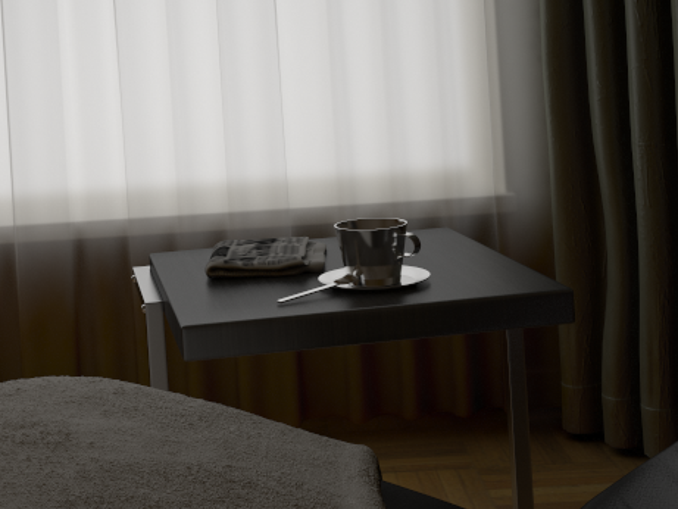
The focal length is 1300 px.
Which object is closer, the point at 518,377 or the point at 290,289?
the point at 290,289

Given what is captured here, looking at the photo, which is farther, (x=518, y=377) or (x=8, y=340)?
(x=8, y=340)

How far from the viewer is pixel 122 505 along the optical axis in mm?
1102

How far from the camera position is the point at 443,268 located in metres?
1.86

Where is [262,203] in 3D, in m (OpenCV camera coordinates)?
(-0.16, -0.10, 2.69)

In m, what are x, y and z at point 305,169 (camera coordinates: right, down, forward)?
(-0.07, -0.18, 2.72)

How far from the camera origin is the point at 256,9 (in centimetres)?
262

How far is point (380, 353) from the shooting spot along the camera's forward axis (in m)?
2.79

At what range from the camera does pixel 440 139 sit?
2689 mm

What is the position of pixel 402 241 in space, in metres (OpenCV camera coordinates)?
(0.08, -0.02, 1.76)

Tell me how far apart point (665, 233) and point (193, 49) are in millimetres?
981

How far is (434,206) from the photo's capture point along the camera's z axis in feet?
8.99

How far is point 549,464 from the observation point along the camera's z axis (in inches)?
103

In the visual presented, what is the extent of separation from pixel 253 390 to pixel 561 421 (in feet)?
2.13

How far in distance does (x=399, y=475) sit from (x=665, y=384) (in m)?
0.52

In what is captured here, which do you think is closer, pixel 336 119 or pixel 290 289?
pixel 290 289

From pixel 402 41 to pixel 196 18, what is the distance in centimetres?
43

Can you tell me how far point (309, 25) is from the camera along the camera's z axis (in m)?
2.66

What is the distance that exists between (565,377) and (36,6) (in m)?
1.30

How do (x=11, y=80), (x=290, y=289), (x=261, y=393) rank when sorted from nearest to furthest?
(x=290, y=289)
(x=11, y=80)
(x=261, y=393)

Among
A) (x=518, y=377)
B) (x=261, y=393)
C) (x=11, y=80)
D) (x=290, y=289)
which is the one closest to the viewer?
(x=290, y=289)

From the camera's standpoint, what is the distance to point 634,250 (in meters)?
2.58

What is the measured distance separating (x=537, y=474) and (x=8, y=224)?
116 cm
